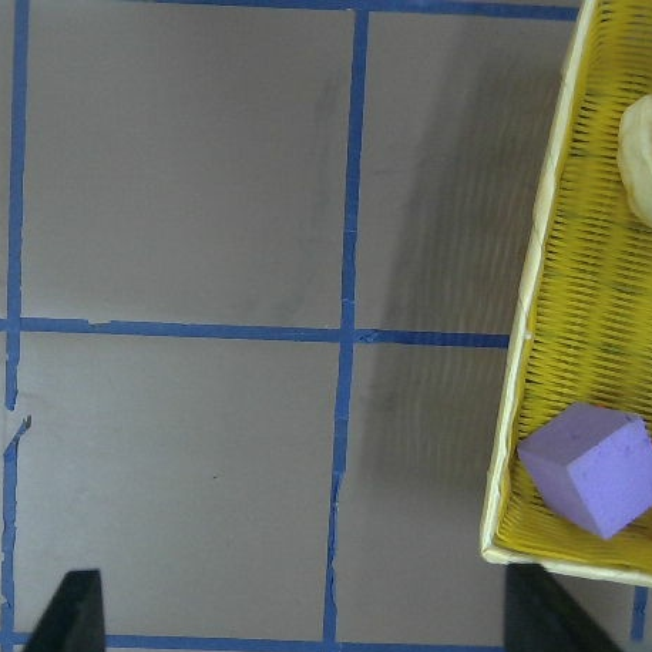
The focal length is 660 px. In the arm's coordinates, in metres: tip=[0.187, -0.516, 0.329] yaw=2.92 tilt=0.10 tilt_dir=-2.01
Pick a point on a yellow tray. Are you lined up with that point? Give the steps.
Yellow tray: pixel (607, 333)
Spot straight below the gripper: (261, 421)
Gap right in the picture: about 0.254 m
Gap up in the picture: about 0.057 m
Picture right, in the arm's axes = (cos(yaw), sin(yaw)) = (cos(2.92), sin(2.92)) = (-0.976, 0.220)
Picture up, in the arm's axes = (-sin(yaw), cos(yaw)) = (-0.220, -0.976)
Move = gap right * picture right + gap up * picture up = 0.254 * (-0.976, 0.220) + 0.057 * (-0.220, -0.976) = (-0.260, 0.000) m
Goal = tip + move = (0.187, -0.516) + (-0.260, 0.000) = (-0.073, -0.516) m
Length of the move = sqrt((-0.260)^2 + 0.000^2) = 0.260 m
Lined up (within 0.02 m)? 0.260 >= 0.02, so no
